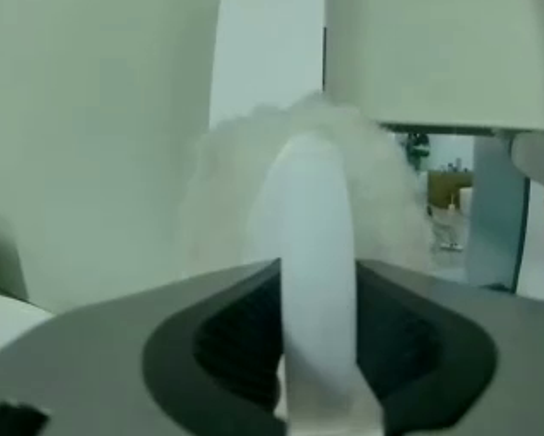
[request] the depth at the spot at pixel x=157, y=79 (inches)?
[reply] 23.6
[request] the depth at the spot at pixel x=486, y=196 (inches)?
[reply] 35.9
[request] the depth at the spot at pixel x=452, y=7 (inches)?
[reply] 16.3
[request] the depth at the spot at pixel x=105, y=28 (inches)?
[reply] 22.8
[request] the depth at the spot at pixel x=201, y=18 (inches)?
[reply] 21.1
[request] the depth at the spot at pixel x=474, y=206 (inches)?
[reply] 39.5
